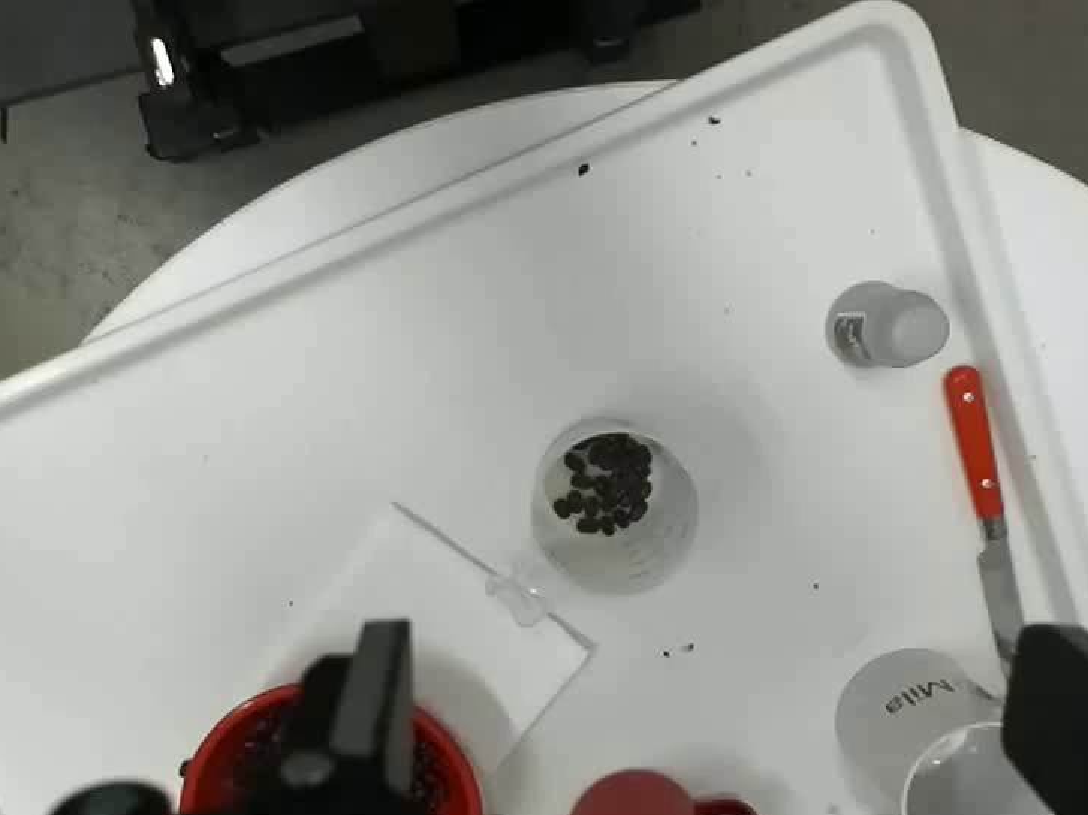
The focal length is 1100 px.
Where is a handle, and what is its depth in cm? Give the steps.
Pixel: (958, 383)
Edges: (959, 367), (990, 521)
Size in the image = √((990 - 959)² + (521 - 367)²) = 157 px
Actual size ≈ 8.9 cm
Distance from the camera = focal length × actual size / size in the image = 1100 × 8.9 / 157 = 62.4 cm
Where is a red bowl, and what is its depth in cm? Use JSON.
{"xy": [460, 782], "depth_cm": 62.2}
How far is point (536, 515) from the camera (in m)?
0.619
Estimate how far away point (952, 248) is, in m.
0.575
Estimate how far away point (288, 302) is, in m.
0.588
